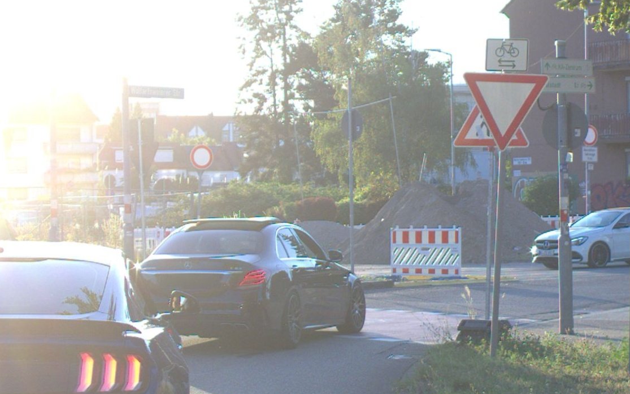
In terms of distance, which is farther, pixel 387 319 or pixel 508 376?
pixel 387 319

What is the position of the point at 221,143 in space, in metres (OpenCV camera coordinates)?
(-2.29, -1.29, 47.30)

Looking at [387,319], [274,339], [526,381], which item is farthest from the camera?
[387,319]

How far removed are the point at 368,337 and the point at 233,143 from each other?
943 inches

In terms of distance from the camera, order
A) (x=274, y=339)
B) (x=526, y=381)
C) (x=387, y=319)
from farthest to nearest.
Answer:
(x=387, y=319)
(x=274, y=339)
(x=526, y=381)

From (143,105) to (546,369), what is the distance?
1433cm

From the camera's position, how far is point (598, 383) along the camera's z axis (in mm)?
16229

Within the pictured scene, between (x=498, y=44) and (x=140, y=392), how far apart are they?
10.2 m

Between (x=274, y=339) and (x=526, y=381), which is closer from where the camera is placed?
(x=526, y=381)

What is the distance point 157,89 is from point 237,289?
35.5ft

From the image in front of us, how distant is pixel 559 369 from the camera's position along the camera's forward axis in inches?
687

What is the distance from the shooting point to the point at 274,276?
2036cm

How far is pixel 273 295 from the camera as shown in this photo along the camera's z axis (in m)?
20.5

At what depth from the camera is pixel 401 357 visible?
66.7ft

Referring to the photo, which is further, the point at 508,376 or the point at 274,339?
the point at 274,339

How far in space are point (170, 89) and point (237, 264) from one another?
35.6 feet

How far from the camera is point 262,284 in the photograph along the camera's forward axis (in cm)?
2048

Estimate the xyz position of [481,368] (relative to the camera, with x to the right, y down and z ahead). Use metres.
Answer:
(1.48, 1.51, 17.20)

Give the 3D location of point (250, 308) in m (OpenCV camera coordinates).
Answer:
(-0.68, 1.15, 20.17)

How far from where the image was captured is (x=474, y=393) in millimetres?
15152

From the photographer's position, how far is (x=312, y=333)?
21.5 meters

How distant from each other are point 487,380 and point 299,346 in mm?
5419

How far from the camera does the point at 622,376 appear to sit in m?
16.6
